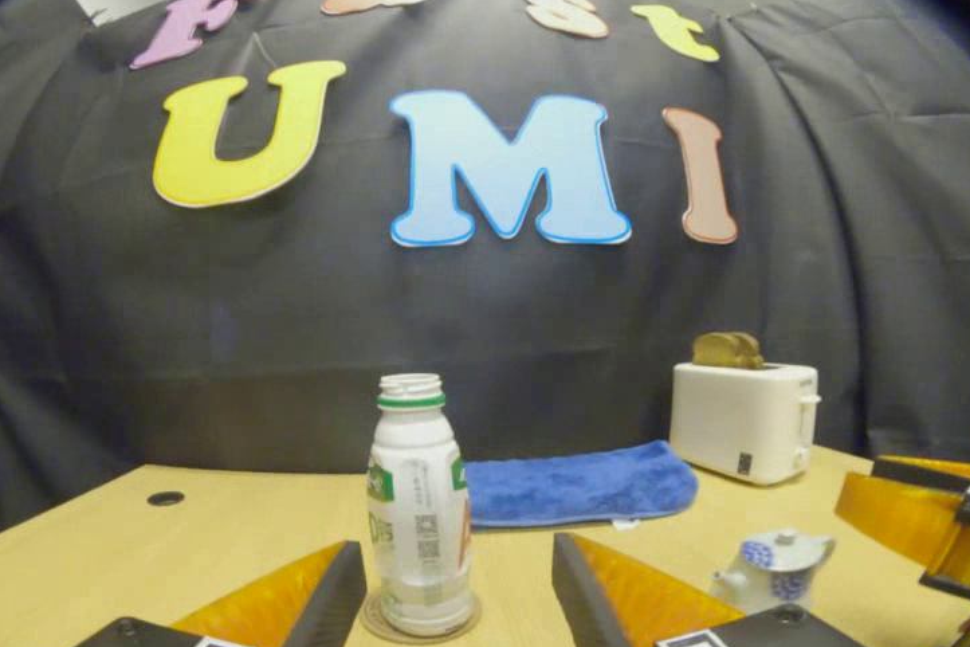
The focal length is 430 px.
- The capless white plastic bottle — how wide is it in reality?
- 5.8 cm
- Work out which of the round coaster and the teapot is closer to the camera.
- the teapot
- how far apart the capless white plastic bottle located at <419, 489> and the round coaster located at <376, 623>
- 14.7 cm
